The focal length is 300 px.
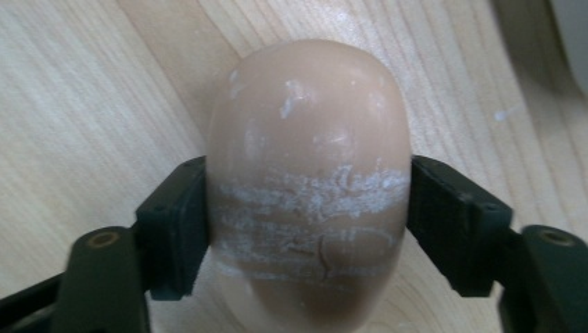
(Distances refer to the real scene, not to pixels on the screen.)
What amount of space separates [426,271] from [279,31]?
9.8 centimetres

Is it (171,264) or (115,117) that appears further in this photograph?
(115,117)

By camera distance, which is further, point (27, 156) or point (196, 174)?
point (27, 156)

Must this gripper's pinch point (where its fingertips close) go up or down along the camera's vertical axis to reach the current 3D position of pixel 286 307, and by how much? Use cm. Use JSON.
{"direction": "down", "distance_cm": 2.8}

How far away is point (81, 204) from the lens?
10.2 centimetres

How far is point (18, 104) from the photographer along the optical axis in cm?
9.4

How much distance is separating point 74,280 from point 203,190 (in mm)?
31

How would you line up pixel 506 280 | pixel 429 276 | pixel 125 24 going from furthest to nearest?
pixel 429 276
pixel 125 24
pixel 506 280

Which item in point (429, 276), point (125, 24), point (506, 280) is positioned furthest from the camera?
point (429, 276)

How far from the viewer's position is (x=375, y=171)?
0.217 ft

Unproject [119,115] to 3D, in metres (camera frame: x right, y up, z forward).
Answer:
(-0.055, 0.016, 0.096)

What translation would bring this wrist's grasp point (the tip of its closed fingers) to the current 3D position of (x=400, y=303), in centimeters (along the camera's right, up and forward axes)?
(3.2, -4.6, 0.2)

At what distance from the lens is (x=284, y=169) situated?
64 mm

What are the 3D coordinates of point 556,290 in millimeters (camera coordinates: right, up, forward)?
(42, -20, 48)

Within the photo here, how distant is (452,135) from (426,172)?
0.030 m

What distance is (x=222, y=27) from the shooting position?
0.294 feet

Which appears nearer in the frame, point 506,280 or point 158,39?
point 506,280

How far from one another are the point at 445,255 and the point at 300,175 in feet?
0.130

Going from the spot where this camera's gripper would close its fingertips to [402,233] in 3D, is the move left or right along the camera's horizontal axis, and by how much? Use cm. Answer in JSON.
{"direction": "right", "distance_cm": 1.9}

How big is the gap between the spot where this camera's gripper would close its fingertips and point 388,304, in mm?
54

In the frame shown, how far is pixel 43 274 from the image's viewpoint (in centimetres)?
10.9

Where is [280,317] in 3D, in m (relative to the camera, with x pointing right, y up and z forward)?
(-0.003, -0.037, 0.075)

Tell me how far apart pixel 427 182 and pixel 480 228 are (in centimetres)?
1.7

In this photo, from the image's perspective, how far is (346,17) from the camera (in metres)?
0.089

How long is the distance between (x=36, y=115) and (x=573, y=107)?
0.171 metres

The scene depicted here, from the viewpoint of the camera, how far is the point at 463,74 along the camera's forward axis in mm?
93

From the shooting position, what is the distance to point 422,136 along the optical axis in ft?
0.322
